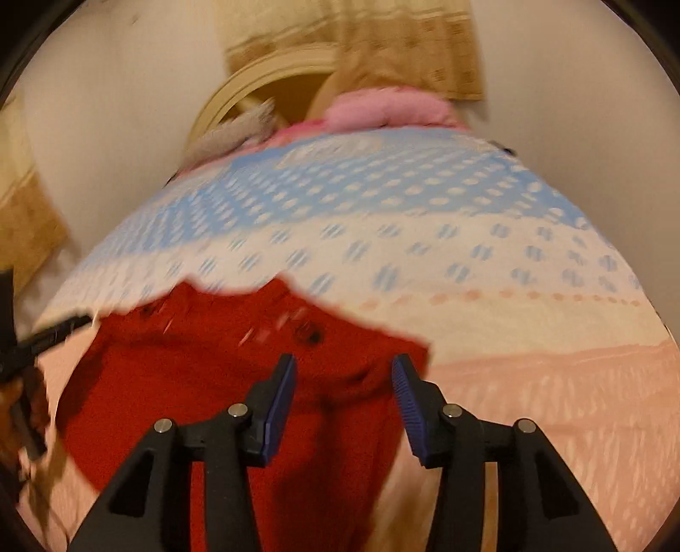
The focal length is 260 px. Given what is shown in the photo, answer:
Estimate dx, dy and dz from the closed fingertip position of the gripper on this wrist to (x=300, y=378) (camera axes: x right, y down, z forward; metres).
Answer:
(-0.032, 0.029, 0.060)

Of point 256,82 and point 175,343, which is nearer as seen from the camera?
point 175,343

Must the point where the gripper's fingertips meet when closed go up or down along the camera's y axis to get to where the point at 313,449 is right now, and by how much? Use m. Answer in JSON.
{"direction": "down", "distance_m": 0.061}

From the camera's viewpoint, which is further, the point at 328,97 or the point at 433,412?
the point at 328,97

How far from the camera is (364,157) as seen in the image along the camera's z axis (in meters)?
0.59

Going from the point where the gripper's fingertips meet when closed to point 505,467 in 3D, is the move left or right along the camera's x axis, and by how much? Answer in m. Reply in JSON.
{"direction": "right", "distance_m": 0.050}

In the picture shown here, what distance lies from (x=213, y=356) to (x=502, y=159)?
2.292 ft

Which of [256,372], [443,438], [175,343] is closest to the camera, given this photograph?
[443,438]

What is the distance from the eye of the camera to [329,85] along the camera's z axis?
1.14m

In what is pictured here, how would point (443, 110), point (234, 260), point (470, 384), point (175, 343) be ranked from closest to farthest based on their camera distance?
1. point (470, 384)
2. point (175, 343)
3. point (234, 260)
4. point (443, 110)

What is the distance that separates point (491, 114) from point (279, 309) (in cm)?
171.2

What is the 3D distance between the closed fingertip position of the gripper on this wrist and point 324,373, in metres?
0.07

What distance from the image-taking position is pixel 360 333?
21.5 centimetres

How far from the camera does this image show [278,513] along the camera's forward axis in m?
0.11

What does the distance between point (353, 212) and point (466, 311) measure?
0.753ft

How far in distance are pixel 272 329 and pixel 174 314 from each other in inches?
5.68

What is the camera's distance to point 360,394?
0.534 feet

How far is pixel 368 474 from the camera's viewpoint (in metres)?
0.13

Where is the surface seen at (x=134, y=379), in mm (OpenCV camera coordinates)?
(-223, 93, 204)

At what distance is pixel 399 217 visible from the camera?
33.9cm

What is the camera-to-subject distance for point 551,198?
1.117 ft

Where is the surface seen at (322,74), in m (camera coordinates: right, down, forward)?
(-0.108, -1.239, 1.093)

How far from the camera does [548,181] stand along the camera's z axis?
4.115 feet

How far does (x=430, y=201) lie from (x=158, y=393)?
1.392ft

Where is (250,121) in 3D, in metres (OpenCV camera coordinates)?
(-0.513, -0.968, 1.182)

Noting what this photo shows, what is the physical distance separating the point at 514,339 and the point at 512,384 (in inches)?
1.66

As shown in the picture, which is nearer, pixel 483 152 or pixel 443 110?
pixel 483 152
